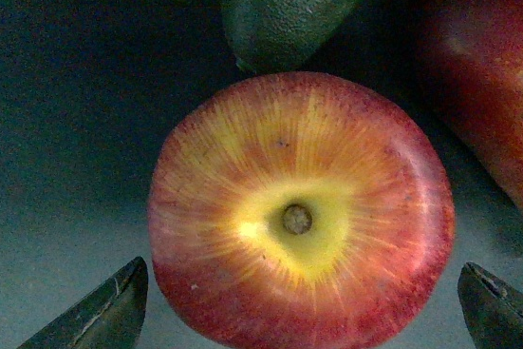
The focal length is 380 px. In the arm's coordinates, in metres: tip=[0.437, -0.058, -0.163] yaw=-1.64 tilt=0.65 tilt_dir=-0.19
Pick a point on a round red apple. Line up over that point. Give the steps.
Round red apple: at (300, 219)
Where the gripper would land: (301, 274)
Offset right in the picture: about -0.004 m
Offset up in the picture: about 0.014 m
Picture right, in the arm's axes = (cos(yaw), sin(yaw)) = (cos(-1.64), sin(-1.64)) = (-0.069, -0.998)
Picture up, in the arm's axes = (-sin(yaw), cos(yaw)) = (0.998, -0.069)
Move = offset right * picture right + offset up * picture up = -0.004 * (-0.069, -0.998) + 0.014 * (0.998, -0.069) = (0.014, 0.003) m
Target = tip + move = (0.437, -0.058) + (0.014, 0.003) = (0.451, -0.055) m
Distance to move = sqrt(0.014^2 + 0.003^2) = 0.014 m
Lined up before the move (within 0.02 m)? 0.014 < 0.02, so yes
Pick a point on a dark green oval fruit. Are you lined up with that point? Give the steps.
Dark green oval fruit: at (290, 4)
Where the gripper would land: (301, 274)
Offset right in the picture: about -0.005 m
Offset up in the picture: about 0.074 m
Picture right, in the arm's axes = (cos(yaw), sin(yaw)) = (cos(-1.64), sin(-1.64)) = (-0.069, -0.998)
Picture up, in the arm's axes = (-sin(yaw), cos(yaw)) = (0.998, -0.069)
Move = offset right * picture right + offset up * picture up = -0.005 * (-0.069, -0.998) + 0.074 * (0.998, -0.069) = (0.074, 0.000) m
Target = tip + move = (0.437, -0.058) + (0.074, 0.000) = (0.511, -0.058) m
Distance to move = sqrt(0.074^2 + 0.000^2) = 0.074 m
Lined up (within 0.02 m)? 0.074 >= 0.02, so no
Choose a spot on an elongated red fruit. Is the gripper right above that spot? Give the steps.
Elongated red fruit: at (509, 81)
Where the gripper would land: (301, 274)
Offset right in the picture: about 0.056 m
Offset up in the picture: about 0.054 m
Picture right, in the arm's axes = (cos(yaw), sin(yaw)) = (cos(-1.64), sin(-1.64)) = (-0.069, -0.998)
Picture up, in the arm's axes = (-sin(yaw), cos(yaw)) = (0.998, -0.069)
Move = offset right * picture right + offset up * picture up = 0.056 * (-0.069, -0.998) + 0.054 * (0.998, -0.069) = (0.050, -0.060) m
Target = tip + move = (0.437, -0.058) + (0.050, -0.060) = (0.487, -0.118) m
Distance to move = sqrt(0.050^2 + (-0.060)^2) = 0.078 m
Lined up (within 0.02 m)? 0.078 >= 0.02, so no
